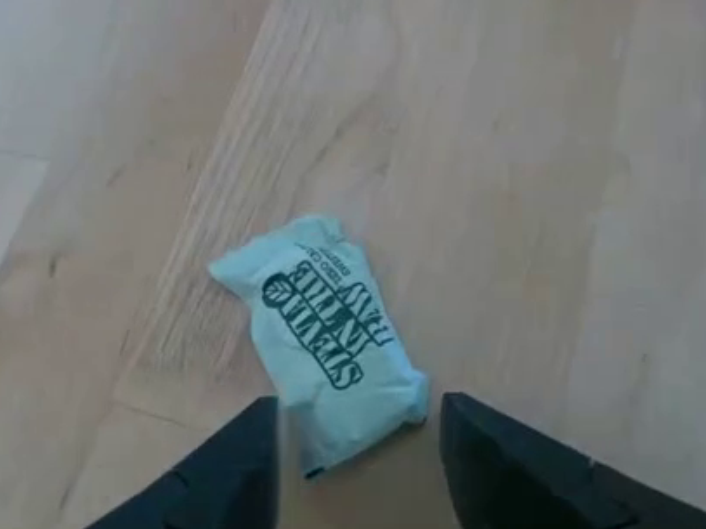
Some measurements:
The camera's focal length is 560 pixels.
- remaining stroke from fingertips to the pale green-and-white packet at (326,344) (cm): 0.7
